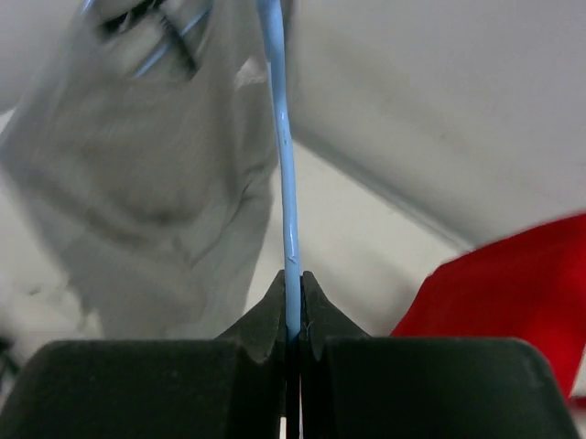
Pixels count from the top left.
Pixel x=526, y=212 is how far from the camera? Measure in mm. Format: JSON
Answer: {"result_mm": 556}
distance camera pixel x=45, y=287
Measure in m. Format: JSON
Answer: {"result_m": 0.504}
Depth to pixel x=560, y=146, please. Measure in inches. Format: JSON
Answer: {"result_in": 18.1}
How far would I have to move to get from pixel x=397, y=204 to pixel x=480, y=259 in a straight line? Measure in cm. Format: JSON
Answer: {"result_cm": 28.2}
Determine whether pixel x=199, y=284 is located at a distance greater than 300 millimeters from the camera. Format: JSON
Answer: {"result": true}
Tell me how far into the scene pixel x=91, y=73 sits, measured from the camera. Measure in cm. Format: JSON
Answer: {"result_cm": 22.4}
